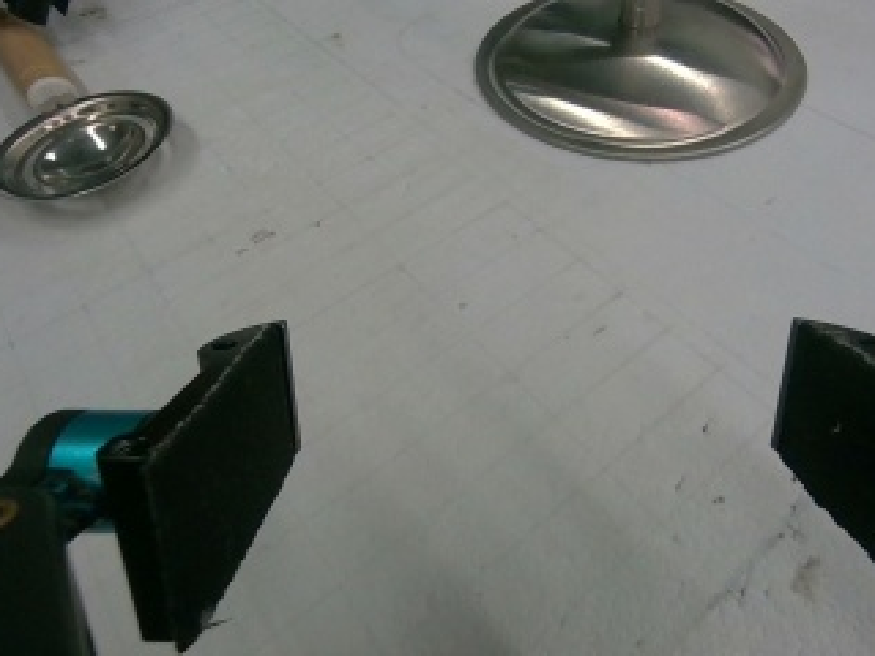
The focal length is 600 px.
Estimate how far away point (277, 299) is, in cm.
20.1
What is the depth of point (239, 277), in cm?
20.8
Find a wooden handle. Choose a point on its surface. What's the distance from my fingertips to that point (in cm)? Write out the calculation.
Where the fingertips would meet: pixel (519, 362), depth ~ 11.2 cm
Wooden handle: pixel (28, 58), depth ~ 28.3 cm
Forward = object depth - fingertip depth = 28.3 - 11.2 = 17.1 cm
Right of the fingertips ~ -22.1 cm
Down from the fingertips ~ -13.5 cm
Distance = sqrt(forward**2 + right**2 + down**2) = sqrt(17.1**2 + (-22.1)**2 + (-13.5)**2) = 31.0 cm
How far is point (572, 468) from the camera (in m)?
0.158
